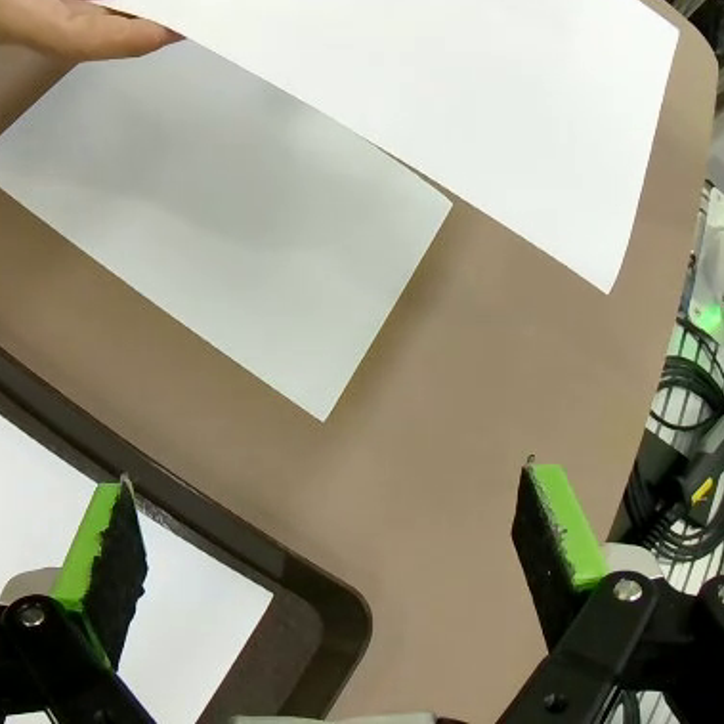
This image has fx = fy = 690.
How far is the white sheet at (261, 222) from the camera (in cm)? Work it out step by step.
Real size ~ 29.6 cm
Edge pixels: (61, 82), (389, 312)
Apparent size = sqrt((389 - 61)**2 + (312 - 82)**2) = 401 px
Depth = focal length * real size / apparent size = 690 * 29.6 / 401 = 50.9 cm
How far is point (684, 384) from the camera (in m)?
0.725
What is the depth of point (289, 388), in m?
0.447
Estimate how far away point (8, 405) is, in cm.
38.5
